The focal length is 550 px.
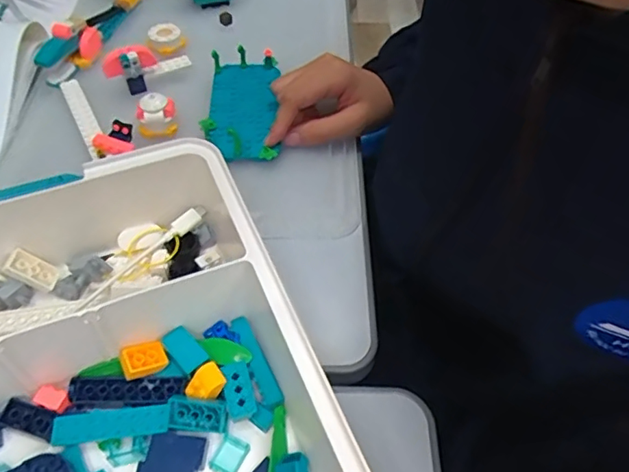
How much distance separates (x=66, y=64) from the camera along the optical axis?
50.6 cm

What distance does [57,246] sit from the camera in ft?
1.24

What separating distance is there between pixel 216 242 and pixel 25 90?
25.2cm

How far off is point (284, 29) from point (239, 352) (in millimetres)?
454

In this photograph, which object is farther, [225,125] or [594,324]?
[225,125]

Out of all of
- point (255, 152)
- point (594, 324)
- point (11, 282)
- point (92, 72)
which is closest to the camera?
point (594, 324)

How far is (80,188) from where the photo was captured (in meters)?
0.35

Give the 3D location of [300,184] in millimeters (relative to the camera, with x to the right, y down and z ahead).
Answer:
(-11, -41, 442)

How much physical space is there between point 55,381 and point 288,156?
0.796 ft

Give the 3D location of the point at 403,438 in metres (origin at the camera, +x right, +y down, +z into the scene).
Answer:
(0.053, 0.121, 0.325)

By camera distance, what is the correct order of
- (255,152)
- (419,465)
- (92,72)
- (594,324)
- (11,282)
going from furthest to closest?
(92,72) > (255,152) > (11,282) > (419,465) > (594,324)

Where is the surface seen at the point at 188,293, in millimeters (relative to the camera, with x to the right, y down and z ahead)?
(-73, 33, 318)

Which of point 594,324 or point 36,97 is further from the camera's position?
point 36,97

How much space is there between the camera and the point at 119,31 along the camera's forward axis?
557 millimetres

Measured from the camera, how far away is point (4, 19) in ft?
1.86

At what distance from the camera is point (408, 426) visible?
32.8cm

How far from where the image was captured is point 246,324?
1.161ft

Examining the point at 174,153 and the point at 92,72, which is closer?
the point at 174,153

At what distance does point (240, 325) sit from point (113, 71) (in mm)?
278

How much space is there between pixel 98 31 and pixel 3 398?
0.36m

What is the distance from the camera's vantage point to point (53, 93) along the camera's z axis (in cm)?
50.0

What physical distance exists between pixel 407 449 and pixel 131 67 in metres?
0.38

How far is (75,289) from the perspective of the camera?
36.6 cm
